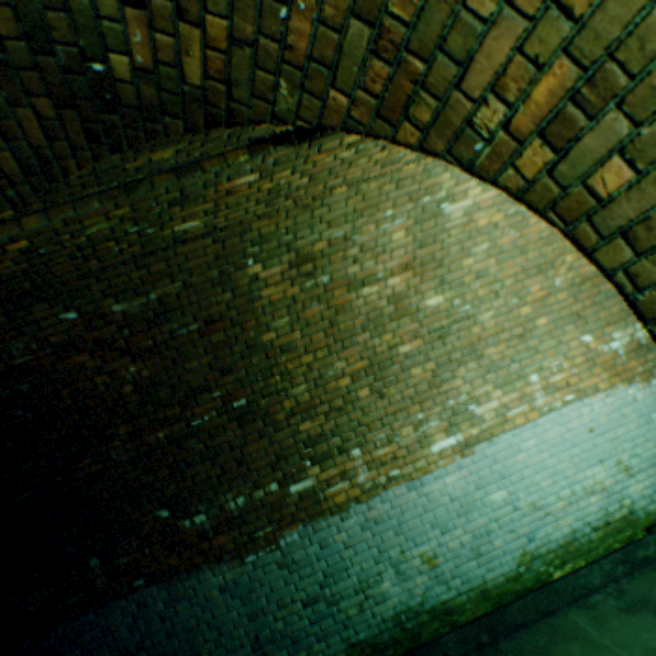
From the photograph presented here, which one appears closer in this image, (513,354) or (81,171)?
(81,171)

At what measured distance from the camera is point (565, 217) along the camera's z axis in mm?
1984

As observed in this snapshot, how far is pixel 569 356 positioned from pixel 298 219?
364cm

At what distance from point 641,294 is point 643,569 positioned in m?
5.65

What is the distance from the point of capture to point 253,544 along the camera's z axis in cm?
569

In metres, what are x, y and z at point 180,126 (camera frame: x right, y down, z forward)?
(-0.65, -0.85, 2.76)

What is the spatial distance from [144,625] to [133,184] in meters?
4.08

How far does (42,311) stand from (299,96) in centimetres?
309

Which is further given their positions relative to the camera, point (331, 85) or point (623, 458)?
point (623, 458)

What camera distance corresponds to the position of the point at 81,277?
4457 millimetres

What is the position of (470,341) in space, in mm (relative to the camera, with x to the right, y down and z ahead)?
(1501, 199, 6572)

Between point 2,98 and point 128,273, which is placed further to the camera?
point 128,273

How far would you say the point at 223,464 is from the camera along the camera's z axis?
5765mm

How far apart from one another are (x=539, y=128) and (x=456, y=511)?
5086mm

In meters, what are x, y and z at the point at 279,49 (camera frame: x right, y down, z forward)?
(-0.17, -0.90, 2.19)

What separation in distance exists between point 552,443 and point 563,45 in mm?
5681

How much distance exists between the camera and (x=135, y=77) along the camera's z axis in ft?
8.22

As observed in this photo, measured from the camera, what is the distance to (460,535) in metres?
6.14

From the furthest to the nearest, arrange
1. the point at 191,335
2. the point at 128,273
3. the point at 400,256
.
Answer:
the point at 400,256 → the point at 191,335 → the point at 128,273

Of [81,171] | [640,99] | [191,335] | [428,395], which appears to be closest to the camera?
[640,99]

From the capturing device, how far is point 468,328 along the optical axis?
21.5 ft

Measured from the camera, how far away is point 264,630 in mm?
5492

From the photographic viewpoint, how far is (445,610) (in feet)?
19.4
